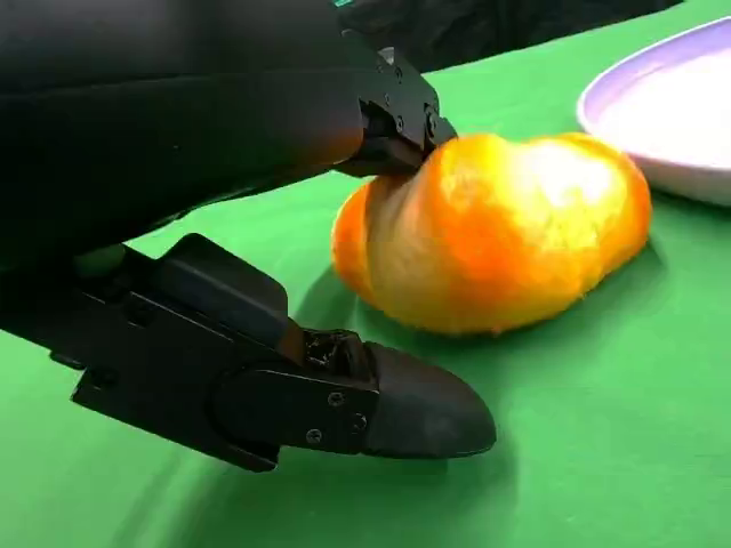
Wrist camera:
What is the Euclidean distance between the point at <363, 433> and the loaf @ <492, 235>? 5.5 cm
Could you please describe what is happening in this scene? Black gripper fingers reach in from the left over a bright green surface, close to a golden-brown item that looks like a piece of bread. Part of a pale, round-edged dish is visible on the right, and the background at the top is dark.
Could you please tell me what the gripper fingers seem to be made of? They seem to be made of black plastic or metal, with small screws and darker, smooth tips.
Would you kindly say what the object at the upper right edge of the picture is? It appears to be a pale plate or shallow bowl with a lilac-tinted rim.
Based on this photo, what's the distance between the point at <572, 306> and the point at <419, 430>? 7.2 cm
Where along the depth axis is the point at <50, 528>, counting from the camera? 12.9 cm
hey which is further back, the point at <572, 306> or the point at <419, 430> the point at <572, 306>
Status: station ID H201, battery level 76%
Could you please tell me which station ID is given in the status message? The station ID given is H201.
